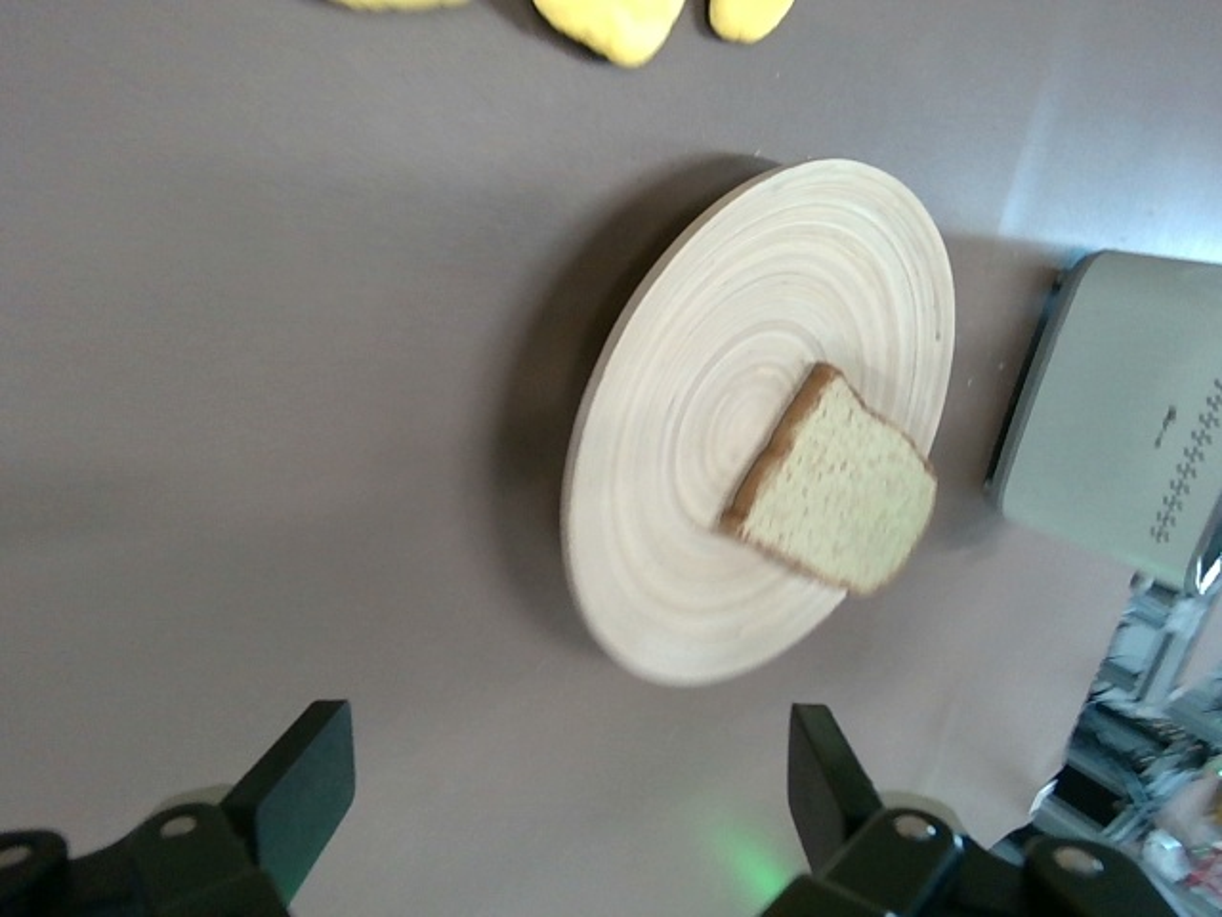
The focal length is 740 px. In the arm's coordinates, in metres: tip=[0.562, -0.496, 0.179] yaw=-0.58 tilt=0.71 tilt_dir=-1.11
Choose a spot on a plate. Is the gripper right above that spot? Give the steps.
Plate: at (816, 262)
Spot straight below the gripper: (323, 480)
Gap right in the picture ≈ 0.261 m
Gap up in the picture ≈ 0.060 m
Picture right, in the arm's axes = (cos(yaw), sin(yaw)) = (cos(-0.58), sin(-0.58)) = (0.836, -0.548)
Picture up, in the arm's axes = (-sin(yaw), cos(yaw)) = (0.548, 0.836)
Move = gap right × picture right + gap up × picture up = 0.261 × (0.836, -0.548) + 0.060 × (0.548, 0.836) = (0.251, -0.093) m
Goal = tip + move = (0.562, -0.496) + (0.251, -0.093) = (0.813, -0.589) m
Distance to move = √(0.251² + (-0.093)²) = 0.268 m
Lined up (within 0.02 m)? 0.268 ≥ 0.02, so no
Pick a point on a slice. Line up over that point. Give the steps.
Slice: at (833, 501)
Spot straight below the gripper: (323, 480)
Gap right in the picture ≈ 0.283 m
Gap up in the picture ≈ -0.086 m
Picture right, in the arm's axes = (cos(yaw), sin(yaw)) = (cos(-0.58), sin(-0.58)) = (0.836, -0.548)
Picture up, in the arm's axes = (-sin(yaw), cos(yaw)) = (0.548, 0.836)
Move = gap right × picture right + gap up × picture up = 0.283 × (0.836, -0.548) + (-0.086) × (0.548, 0.836) = (0.189, -0.227) m
Goal = tip + move = (0.562, -0.496) + (0.189, -0.227) = (0.751, -0.723) m
Distance to move = √(0.189² + (-0.227)²) = 0.295 m
Lined up to begin with (within 0.02 m)? 0.295 ≥ 0.02, so no
